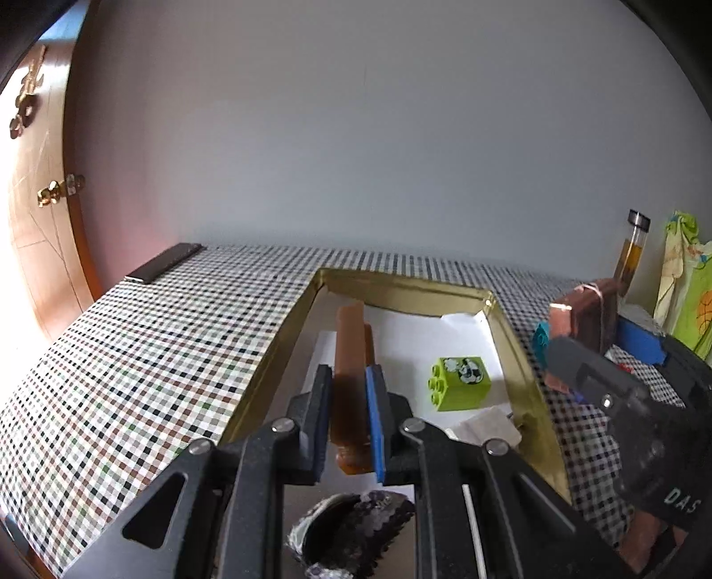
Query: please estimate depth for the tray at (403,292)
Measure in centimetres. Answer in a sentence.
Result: The tray at (403,292) has a depth from the camera of 29.0cm.
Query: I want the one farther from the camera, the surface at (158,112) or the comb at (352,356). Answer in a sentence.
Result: Between the surface at (158,112) and the comb at (352,356), the greater distance from the camera belongs to the surface at (158,112).
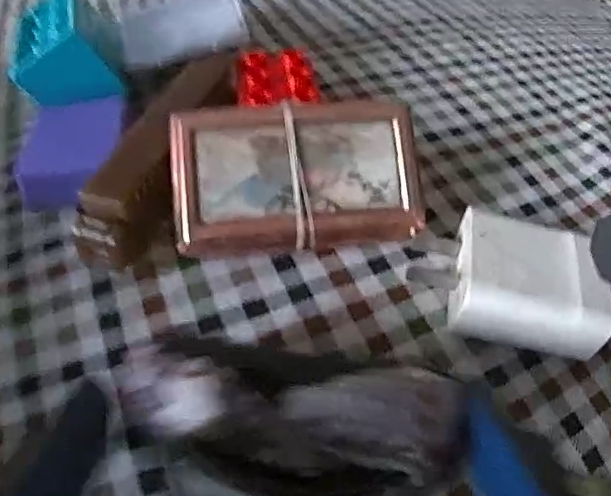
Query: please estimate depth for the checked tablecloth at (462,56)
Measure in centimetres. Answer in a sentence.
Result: The checked tablecloth at (462,56) has a depth from the camera of 25.1cm.
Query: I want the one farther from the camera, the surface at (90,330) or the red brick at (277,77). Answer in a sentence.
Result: Between the surface at (90,330) and the red brick at (277,77), the greater distance from the camera belongs to the red brick at (277,77).
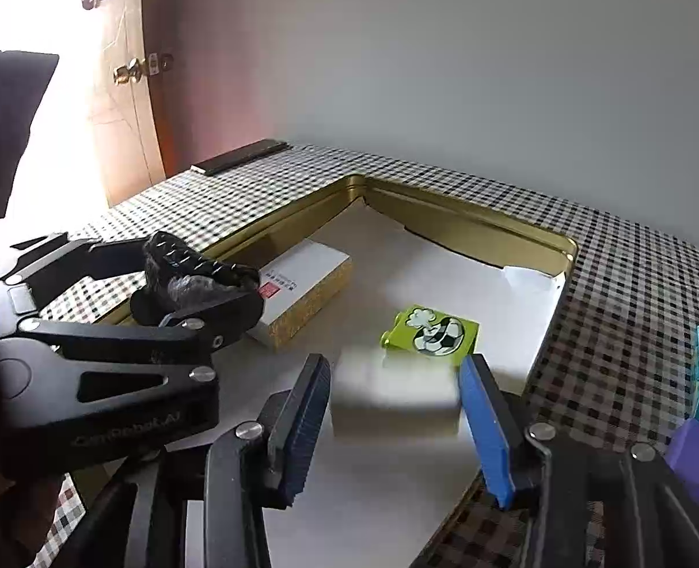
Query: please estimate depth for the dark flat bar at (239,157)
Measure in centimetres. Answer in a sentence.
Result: The dark flat bar at (239,157) has a depth from the camera of 52.5cm.
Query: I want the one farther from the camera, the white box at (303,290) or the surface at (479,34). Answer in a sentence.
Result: Between the white box at (303,290) and the surface at (479,34), the greater distance from the camera belongs to the surface at (479,34).
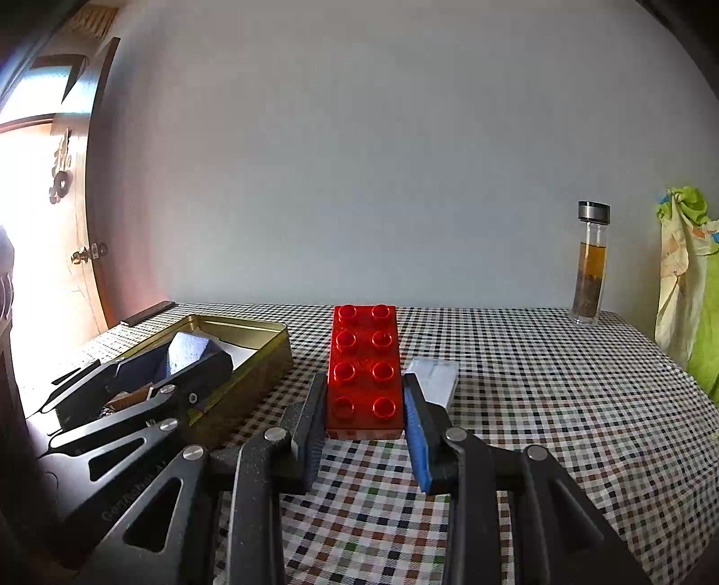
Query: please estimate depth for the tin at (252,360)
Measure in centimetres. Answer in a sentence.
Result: The tin at (252,360) has a depth from the camera of 25.3cm.
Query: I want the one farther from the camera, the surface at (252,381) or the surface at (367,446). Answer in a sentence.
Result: Between the surface at (252,381) and the surface at (367,446), the greater distance from the camera belongs to the surface at (252,381).
